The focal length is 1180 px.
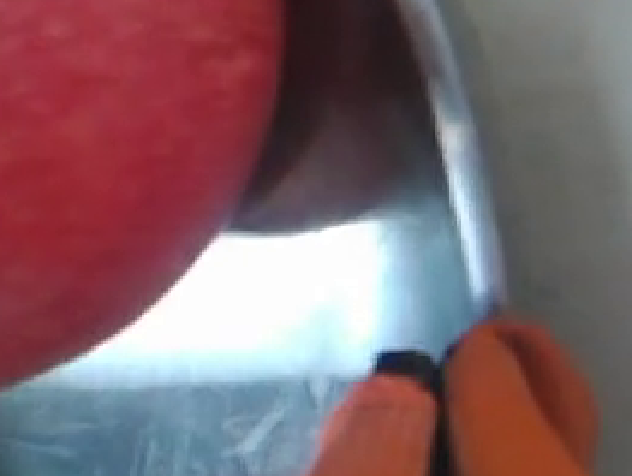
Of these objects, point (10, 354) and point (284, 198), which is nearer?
point (10, 354)

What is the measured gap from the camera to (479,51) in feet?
0.444

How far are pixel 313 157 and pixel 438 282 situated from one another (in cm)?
2.2

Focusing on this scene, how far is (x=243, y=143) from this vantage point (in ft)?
0.399

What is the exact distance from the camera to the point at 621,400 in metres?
0.139

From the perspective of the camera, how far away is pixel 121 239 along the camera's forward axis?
112 mm

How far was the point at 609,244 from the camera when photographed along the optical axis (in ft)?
0.442

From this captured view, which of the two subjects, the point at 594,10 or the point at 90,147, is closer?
the point at 90,147

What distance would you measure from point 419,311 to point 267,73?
0.122 feet

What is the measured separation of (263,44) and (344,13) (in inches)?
0.79

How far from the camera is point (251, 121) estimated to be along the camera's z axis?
0.400ft

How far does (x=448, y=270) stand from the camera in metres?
0.139

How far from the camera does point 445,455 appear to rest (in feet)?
0.323

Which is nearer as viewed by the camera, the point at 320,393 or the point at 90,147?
the point at 90,147

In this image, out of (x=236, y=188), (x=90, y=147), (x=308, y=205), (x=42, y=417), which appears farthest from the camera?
(x=42, y=417)

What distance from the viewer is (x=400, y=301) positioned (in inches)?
5.68

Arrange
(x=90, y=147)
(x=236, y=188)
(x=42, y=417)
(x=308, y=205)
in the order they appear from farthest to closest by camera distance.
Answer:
(x=42, y=417) → (x=308, y=205) → (x=236, y=188) → (x=90, y=147)

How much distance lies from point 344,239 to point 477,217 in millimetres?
24

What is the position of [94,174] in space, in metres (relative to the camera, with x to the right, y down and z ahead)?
(-0.019, -0.006, 0.107)

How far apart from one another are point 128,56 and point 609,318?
6.5cm

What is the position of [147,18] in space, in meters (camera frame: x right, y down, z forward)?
(-0.015, -0.020, 0.107)

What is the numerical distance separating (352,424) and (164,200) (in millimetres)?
29

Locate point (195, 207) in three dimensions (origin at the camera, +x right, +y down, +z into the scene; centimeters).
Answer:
(-1.2, -0.3, 11.9)
